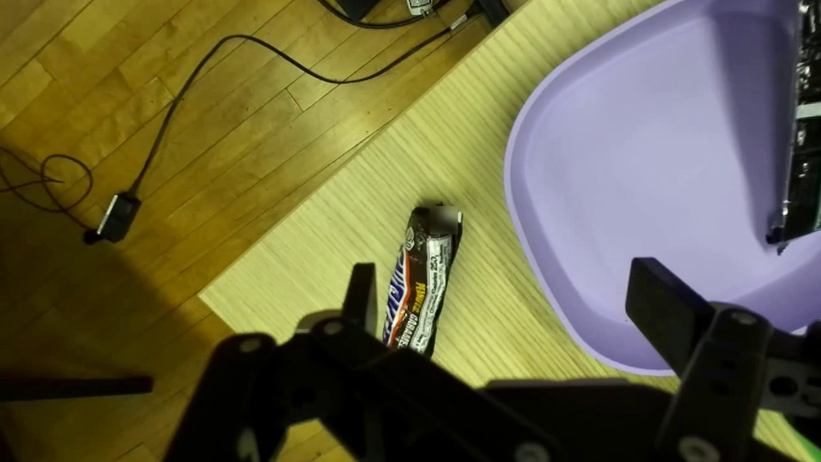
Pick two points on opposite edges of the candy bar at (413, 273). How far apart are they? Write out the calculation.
Physical span ≈ 3.1 cm
Edge pixels: (394, 269), (447, 282)
Span in pixels = √((447 - 394)² + (282 - 269)²) = 55 px
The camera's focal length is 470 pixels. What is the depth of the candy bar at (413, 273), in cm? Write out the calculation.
Depth = focal length · physical span / span in pixels = 470 · 3.1 / 55 = 26.5 cm
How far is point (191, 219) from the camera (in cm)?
103.9
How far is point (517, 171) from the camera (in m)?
0.247
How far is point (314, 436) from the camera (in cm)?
120.7
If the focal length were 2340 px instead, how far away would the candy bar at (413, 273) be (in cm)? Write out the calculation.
Depth = focal length · physical span / span in pixels = 2340 · 3.1 / 55 = 131.9 cm
